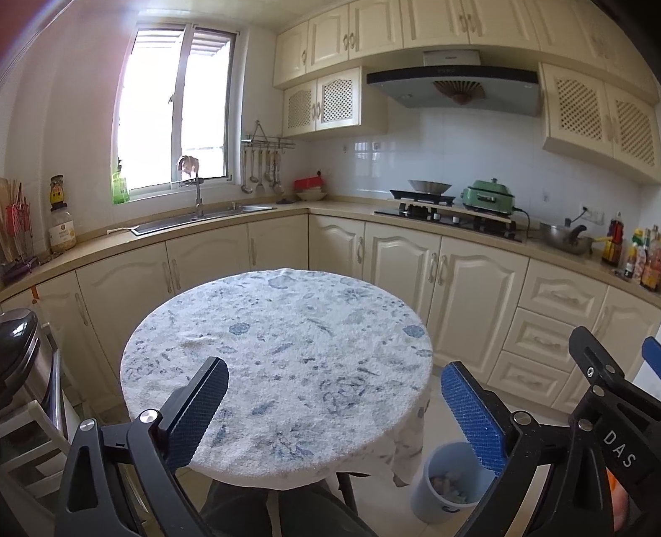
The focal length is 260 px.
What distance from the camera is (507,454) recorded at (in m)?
0.052

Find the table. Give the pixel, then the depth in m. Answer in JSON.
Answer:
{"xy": [282, 342], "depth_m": 0.356}

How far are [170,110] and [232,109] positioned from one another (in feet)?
1.561

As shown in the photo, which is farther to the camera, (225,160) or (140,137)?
(225,160)

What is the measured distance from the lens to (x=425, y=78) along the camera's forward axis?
0.965m

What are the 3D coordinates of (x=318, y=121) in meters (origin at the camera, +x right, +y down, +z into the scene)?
(-0.085, -1.018, 1.597)

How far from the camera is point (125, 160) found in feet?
3.618

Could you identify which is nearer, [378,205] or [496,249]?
[496,249]

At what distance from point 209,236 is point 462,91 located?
1.458m

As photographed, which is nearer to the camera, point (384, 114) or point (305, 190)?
point (384, 114)

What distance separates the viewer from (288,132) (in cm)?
178.7

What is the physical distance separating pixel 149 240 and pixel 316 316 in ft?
2.810

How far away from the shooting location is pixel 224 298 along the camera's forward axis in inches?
19.13

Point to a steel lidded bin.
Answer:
[18, 363]

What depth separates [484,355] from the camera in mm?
1063

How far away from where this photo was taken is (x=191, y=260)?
1044mm

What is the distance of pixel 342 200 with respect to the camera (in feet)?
6.375

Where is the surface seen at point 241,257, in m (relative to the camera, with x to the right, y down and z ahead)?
(-0.444, -0.057, 1.253)

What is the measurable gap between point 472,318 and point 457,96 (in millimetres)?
1177
